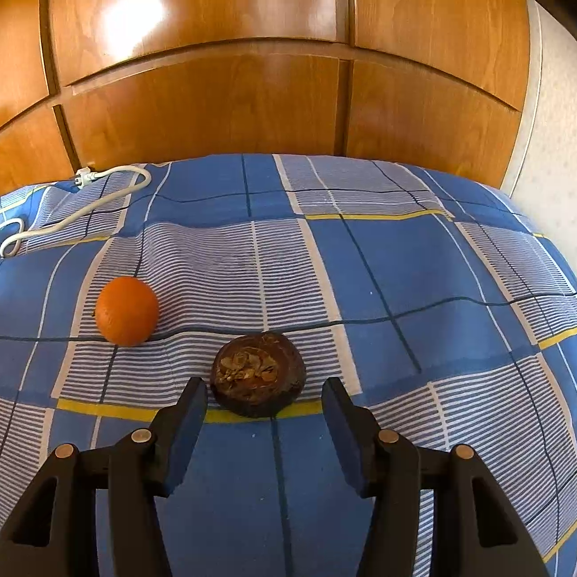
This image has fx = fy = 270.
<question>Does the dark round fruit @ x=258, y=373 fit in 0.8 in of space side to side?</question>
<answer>nope</answer>
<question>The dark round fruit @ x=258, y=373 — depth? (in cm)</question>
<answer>11.4 cm</answer>
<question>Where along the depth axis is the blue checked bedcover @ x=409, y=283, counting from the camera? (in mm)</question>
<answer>171 mm</answer>
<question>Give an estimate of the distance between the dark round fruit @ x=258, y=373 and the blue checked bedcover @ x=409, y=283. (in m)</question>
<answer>0.126 m</answer>
